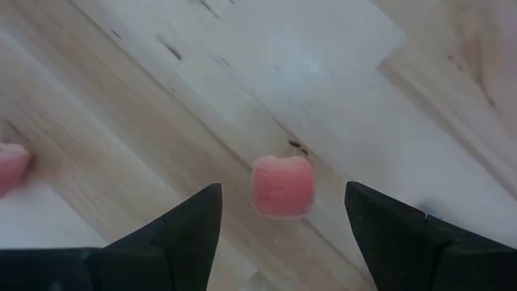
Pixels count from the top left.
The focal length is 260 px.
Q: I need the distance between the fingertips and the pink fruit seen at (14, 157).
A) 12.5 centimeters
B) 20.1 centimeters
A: A
